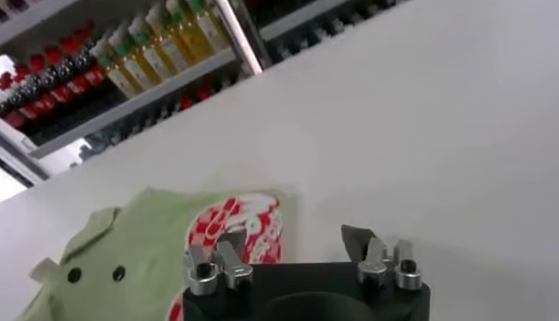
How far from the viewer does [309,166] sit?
0.338 m

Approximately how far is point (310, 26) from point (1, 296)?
1.191 metres

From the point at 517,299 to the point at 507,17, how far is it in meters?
0.355

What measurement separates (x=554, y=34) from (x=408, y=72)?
144mm

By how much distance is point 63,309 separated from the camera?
0.321 metres

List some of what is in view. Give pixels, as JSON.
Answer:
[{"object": "shirt", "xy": [115, 264]}]

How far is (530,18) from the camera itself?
356mm

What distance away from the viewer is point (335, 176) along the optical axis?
0.309 m

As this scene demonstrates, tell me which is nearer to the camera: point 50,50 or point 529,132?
point 529,132

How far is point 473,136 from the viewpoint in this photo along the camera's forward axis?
0.271 metres

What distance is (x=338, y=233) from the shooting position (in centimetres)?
26.0

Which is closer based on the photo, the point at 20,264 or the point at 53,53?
the point at 20,264

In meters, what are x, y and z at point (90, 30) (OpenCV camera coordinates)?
(-0.690, -0.476, 1.168)

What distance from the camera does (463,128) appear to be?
28.3 centimetres

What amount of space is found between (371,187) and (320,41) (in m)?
0.949

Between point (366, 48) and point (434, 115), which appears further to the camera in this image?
point (366, 48)

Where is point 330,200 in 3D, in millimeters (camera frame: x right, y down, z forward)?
(48, 38, 290)

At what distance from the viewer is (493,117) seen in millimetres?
277
